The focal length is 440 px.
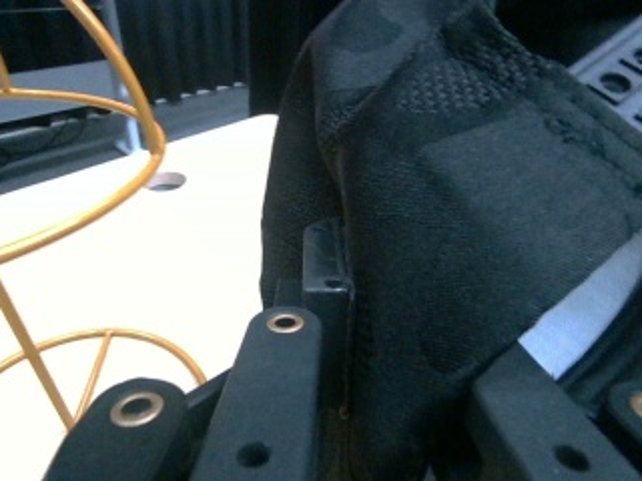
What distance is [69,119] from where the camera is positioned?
2.025 m

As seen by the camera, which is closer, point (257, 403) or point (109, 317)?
point (257, 403)

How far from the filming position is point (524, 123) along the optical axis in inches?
2.76

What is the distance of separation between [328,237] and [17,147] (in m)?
2.217

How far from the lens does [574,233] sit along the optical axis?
63 mm

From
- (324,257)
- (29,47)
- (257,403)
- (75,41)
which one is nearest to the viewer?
(257,403)

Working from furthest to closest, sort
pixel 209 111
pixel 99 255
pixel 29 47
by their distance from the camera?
pixel 209 111 → pixel 29 47 → pixel 99 255

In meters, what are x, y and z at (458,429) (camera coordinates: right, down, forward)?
(0.022, 0.030, 0.069)

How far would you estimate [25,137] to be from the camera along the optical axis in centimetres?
191.3

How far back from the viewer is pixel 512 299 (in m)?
0.062

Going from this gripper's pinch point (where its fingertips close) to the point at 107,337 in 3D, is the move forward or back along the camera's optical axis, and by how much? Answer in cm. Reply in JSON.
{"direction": "forward", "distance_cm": 19.3}

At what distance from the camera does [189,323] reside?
1.074 ft

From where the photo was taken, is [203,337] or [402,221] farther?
[203,337]

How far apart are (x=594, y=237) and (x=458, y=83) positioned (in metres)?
0.033

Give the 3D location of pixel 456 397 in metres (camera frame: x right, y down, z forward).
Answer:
(0.020, 0.024, 0.065)

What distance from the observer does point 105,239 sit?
40.5 cm

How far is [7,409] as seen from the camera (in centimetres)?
25.9

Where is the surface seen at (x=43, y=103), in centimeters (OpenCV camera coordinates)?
(-99.8, -49.4, 153.3)

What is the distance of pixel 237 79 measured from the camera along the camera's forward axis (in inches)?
102.71

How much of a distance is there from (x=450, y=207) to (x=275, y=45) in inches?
63.33

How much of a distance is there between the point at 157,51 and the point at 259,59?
37.59 inches

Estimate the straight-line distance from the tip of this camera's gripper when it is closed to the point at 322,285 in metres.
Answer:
0.035

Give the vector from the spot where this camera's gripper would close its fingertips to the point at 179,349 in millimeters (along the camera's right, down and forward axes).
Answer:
(-106, 69, 188)

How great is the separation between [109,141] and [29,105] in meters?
0.454

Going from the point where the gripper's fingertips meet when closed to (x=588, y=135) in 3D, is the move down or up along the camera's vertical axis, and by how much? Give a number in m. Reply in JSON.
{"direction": "up", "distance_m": 0.024}

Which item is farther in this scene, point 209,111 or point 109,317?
point 209,111

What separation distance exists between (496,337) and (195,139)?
1.948 feet
